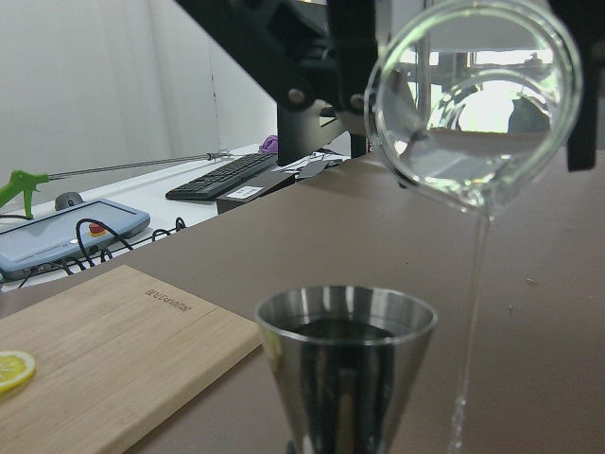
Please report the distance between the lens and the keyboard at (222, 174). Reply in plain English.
From where the picture was taken, the keyboard at (222, 174) is about 1272 millimetres away.
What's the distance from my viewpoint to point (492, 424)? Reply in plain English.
The depth of point (492, 424) is 327 millimetres.
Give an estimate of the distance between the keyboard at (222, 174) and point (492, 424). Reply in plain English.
In the real scene, the keyboard at (222, 174) and point (492, 424) are separated by 1061 millimetres, point to point.
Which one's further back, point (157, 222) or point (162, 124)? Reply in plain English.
Comparing how far point (157, 222) and point (162, 124) are from the camera, the farther is point (162, 124).
